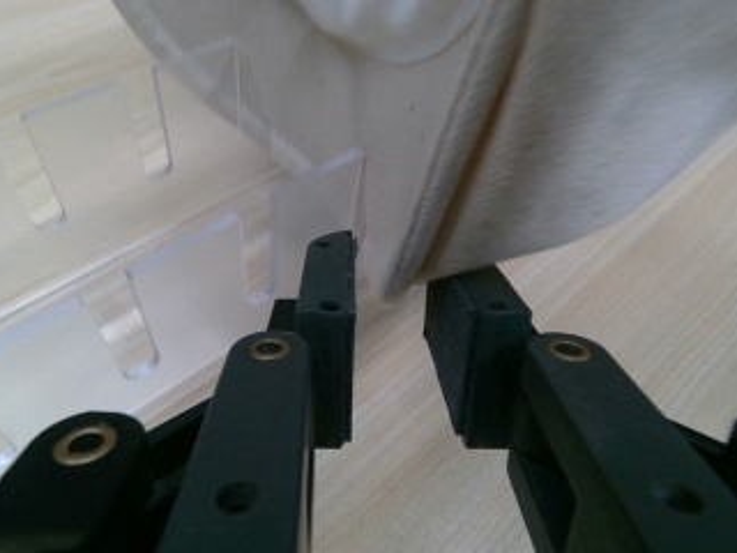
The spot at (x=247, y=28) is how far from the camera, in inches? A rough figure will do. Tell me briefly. From the lens, the spot at (x=247, y=28) is about 6 inches away.
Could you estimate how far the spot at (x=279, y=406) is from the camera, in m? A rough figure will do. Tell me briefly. The spot at (x=279, y=406) has a depth from the camera of 0.06 meters.
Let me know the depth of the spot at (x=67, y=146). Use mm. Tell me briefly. The range from the camera to the spot at (x=67, y=146) is 144 millimeters.
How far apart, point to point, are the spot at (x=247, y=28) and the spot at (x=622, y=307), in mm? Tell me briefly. Measured in 3D, the distance from the spot at (x=247, y=28) to the spot at (x=622, y=307) is 172 millimeters.
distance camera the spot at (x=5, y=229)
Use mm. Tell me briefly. Looking through the camera, the spot at (x=5, y=229) is about 149 millimeters away.
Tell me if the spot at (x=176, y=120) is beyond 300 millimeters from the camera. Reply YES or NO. NO
